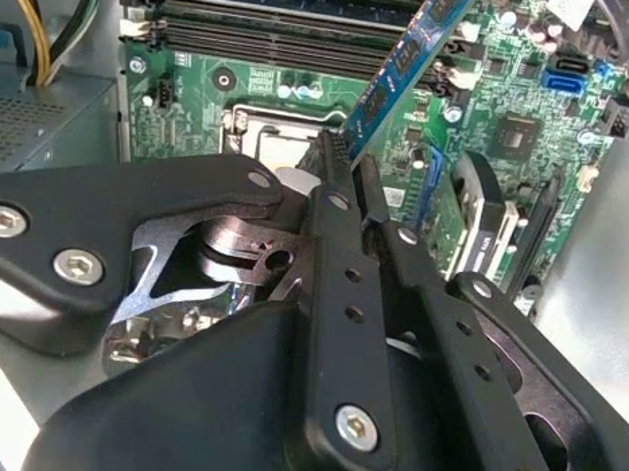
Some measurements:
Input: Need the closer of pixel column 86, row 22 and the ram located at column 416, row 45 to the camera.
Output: The ram located at column 416, row 45.
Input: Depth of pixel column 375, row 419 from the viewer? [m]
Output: 0.070 m.
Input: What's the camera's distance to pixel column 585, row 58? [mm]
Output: 237 mm.
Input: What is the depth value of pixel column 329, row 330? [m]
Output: 0.080 m.
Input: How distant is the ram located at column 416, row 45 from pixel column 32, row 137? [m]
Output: 0.158 m.
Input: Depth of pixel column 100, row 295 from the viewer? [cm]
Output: 7.2 cm.
